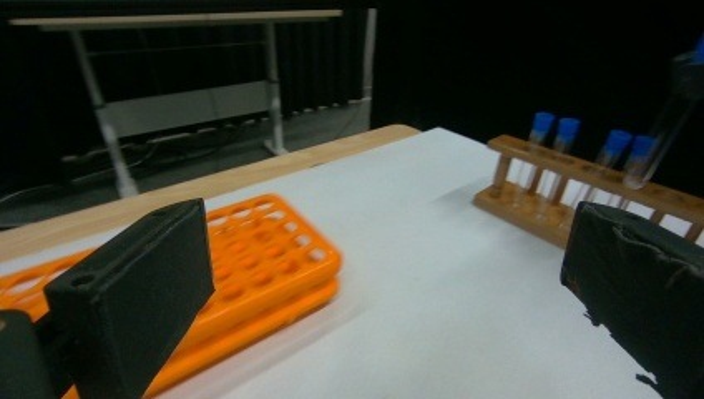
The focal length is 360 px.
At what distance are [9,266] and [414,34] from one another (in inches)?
53.15

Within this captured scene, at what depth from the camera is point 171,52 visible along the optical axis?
1.78 m

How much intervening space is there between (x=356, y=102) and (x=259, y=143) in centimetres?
101.1

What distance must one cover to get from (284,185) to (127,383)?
418 millimetres

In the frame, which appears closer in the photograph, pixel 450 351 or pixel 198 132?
pixel 450 351

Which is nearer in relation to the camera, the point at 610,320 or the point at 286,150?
the point at 610,320

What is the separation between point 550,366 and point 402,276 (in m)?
0.13

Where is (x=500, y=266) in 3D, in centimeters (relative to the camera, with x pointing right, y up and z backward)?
(14.6, -6.5, -35.3)

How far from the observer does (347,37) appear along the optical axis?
246.2cm

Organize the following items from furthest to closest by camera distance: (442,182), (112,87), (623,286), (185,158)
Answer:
(185,158)
(112,87)
(442,182)
(623,286)

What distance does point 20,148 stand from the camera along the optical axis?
1352mm

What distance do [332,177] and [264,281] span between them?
0.832ft

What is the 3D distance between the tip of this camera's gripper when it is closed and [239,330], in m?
0.19

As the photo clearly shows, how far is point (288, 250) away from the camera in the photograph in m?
0.29

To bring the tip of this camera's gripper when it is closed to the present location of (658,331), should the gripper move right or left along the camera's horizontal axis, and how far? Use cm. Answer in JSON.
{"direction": "right", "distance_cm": 4.6}

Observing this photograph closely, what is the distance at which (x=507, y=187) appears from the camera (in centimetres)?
45.7

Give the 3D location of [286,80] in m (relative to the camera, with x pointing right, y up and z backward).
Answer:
(-0.422, 0.766, -2.311)

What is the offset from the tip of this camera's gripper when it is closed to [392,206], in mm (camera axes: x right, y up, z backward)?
(39, -1, -324)

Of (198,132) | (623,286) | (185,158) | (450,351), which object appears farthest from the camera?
(198,132)

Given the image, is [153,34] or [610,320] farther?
[153,34]

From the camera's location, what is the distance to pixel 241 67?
2.07m

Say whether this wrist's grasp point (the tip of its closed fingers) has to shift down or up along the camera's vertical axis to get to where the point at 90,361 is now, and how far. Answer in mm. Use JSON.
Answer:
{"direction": "down", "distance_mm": 18}

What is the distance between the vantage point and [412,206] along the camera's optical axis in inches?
17.29

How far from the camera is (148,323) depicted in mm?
66

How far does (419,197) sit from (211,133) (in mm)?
1998

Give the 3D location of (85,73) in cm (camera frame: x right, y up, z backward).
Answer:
(-98.8, 46.7, -132.4)

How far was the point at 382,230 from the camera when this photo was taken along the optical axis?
15.67 inches
